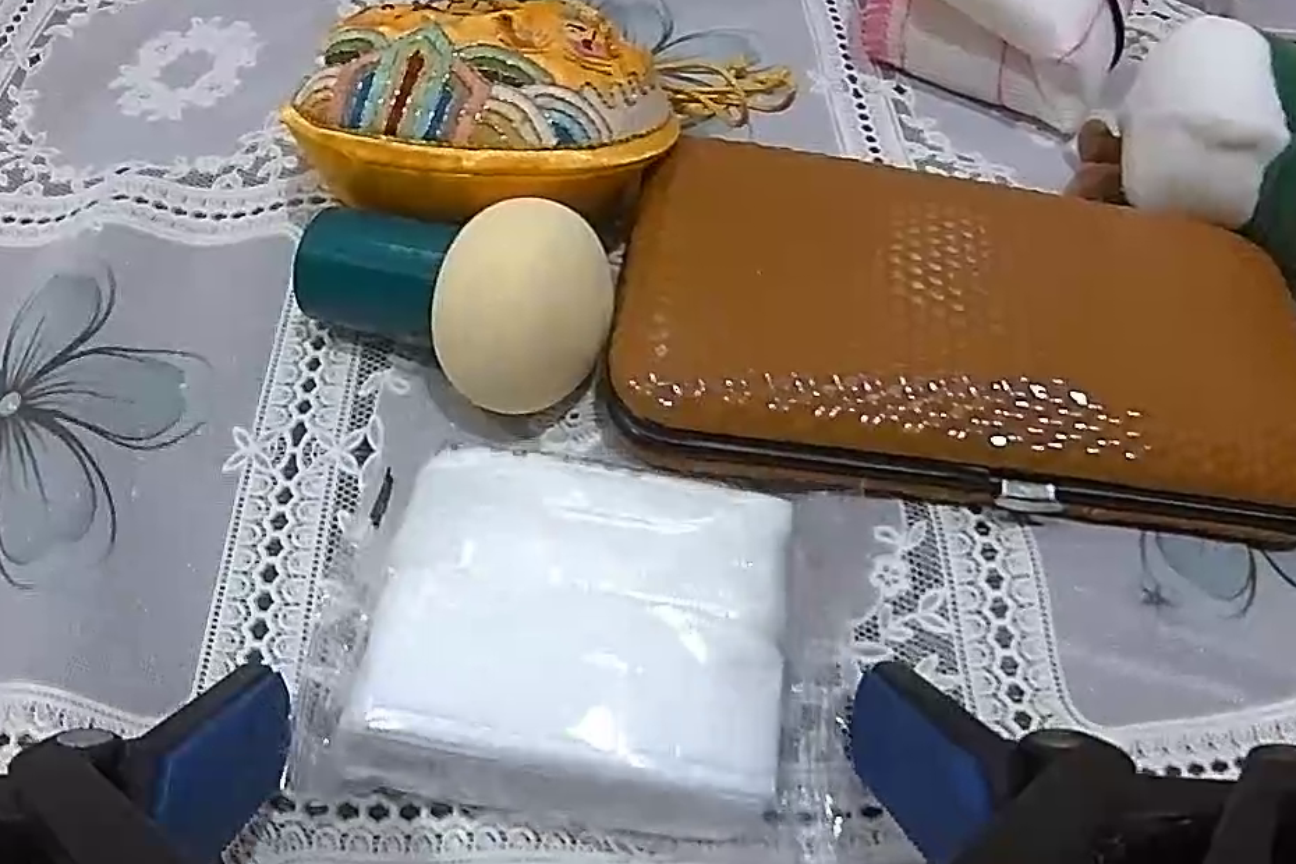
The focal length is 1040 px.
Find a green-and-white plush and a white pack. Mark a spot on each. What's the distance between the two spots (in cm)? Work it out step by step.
Green-and-white plush: pixel (1267, 145), depth ≈ 19.3 cm
White pack: pixel (570, 640), depth ≈ 13.7 cm
Gap across the image ≈ 18.4 cm
Depth gap = 19.3 - 13.7 = 5.6 cm
Distance = √(gap across the image² + depth gap²) = √(18.4² + 5.6²) = 19.2 cm
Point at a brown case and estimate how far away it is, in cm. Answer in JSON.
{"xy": [967, 340], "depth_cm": 18.2}
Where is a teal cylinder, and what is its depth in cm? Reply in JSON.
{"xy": [368, 271], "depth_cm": 18.4}
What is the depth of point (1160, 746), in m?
0.145
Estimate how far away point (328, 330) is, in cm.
20.0
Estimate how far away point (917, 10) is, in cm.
25.3
